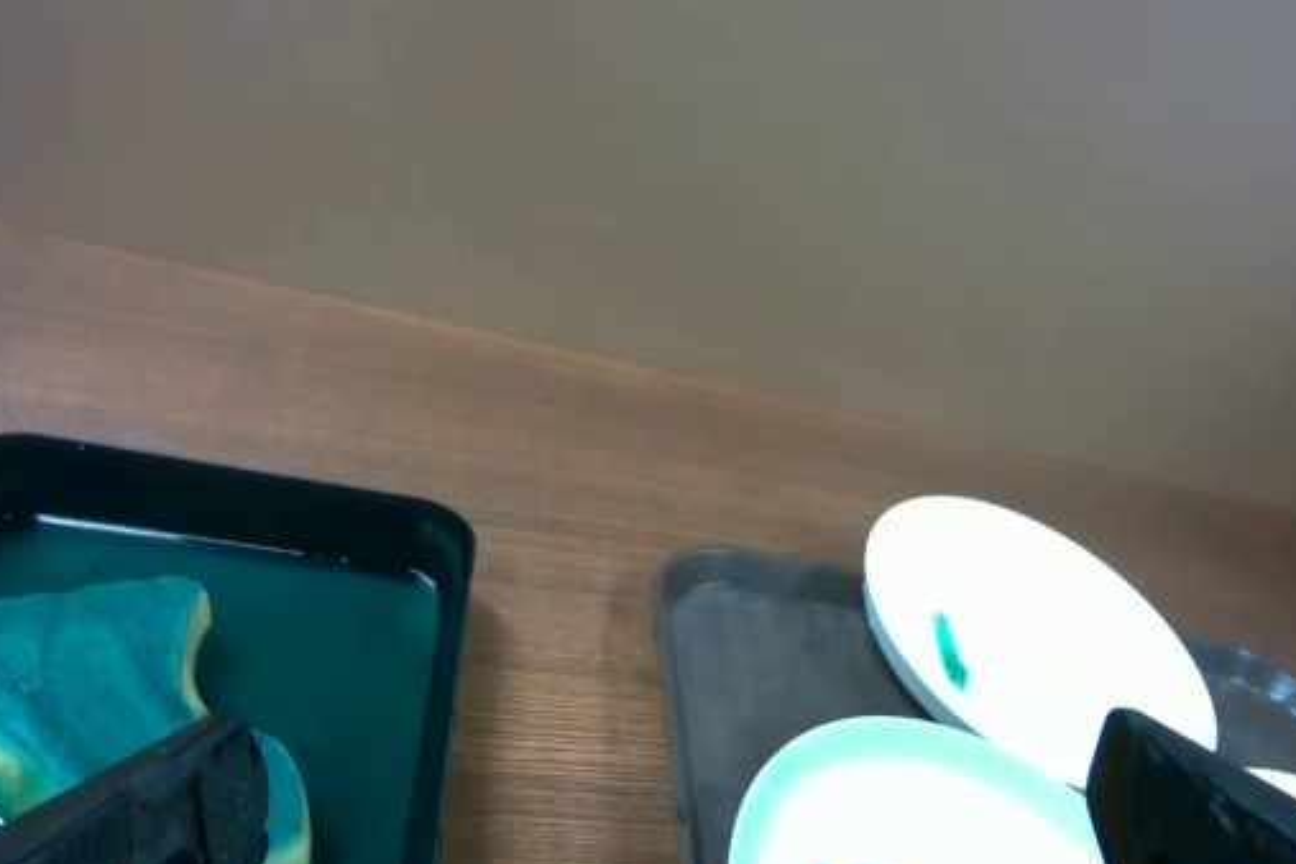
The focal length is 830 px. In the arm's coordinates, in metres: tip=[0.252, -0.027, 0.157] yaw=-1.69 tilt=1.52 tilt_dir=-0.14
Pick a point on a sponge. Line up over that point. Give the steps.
Sponge: at (67, 665)
Going straight down, the gripper lands: below the picture
Gap right in the picture ~ -0.140 m
Gap up in the picture ~ 0.110 m
Picture right, in the arm's axes = (cos(yaw), sin(yaw)) = (cos(-1.69), sin(-1.69)) = (-0.119, -0.993)
Picture up, in the arm's axes = (-sin(yaw), cos(yaw)) = (0.993, -0.119)
Move = gap right * picture right + gap up * picture up = -0.140 * (-0.119, -0.993) + 0.110 * (0.993, -0.119) = (0.126, 0.126) m
New position = tip + move = (0.252, -0.027) + (0.126, 0.126) = (0.378, 0.099) m
Length of the move = sqrt(0.126**2 + 0.126**2) = 0.178 m
Already lined up (within 0.02 m)? 0.178 >= 0.02, so no
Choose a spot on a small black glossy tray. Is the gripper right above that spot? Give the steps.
Small black glossy tray: at (770, 655)
Going straight down, the gripper lands: below the picture
Gap right in the picture ~ 0.097 m
Gap up in the picture ~ 0.224 m
Picture right, in the arm's axes = (cos(yaw), sin(yaw)) = (cos(-1.69), sin(-1.69)) = (-0.119, -0.993)
Picture up, in the arm's axes = (-sin(yaw), cos(yaw)) = (0.993, -0.119)
Move = gap right * picture right + gap up * picture up = 0.097 * (-0.119, -0.993) + 0.224 * (0.993, -0.119) = (0.211, -0.123) m
New position = tip + move = (0.252, -0.027) + (0.211, -0.123) = (0.463, -0.150) m
Length of the move = sqrt(0.211**2 + (-0.123)**2) = 0.244 m
Lined up (within 0.02 m)? 0.244 >= 0.02, so no
